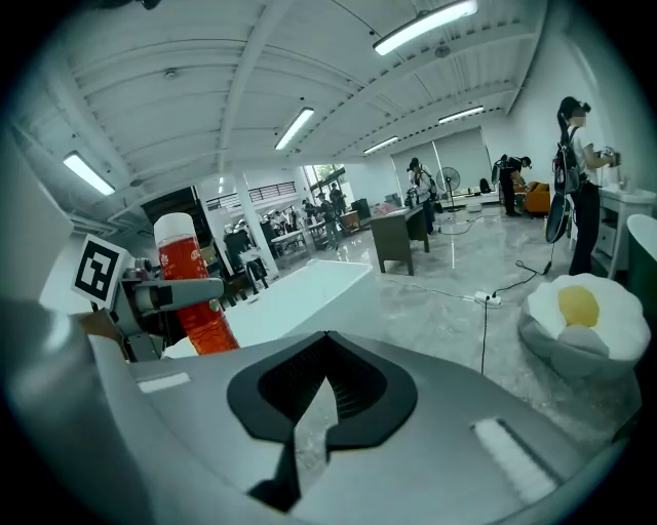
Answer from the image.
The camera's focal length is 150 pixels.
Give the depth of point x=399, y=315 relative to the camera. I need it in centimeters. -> The depth is 121.7cm.
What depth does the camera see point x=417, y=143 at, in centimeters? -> The camera is 409.1cm from point x=417, y=143.
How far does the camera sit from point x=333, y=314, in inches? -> The depth is 30.9in.
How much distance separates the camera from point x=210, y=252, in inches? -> Looks like 110.8in.
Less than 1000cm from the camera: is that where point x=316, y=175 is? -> Yes
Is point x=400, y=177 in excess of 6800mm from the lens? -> No
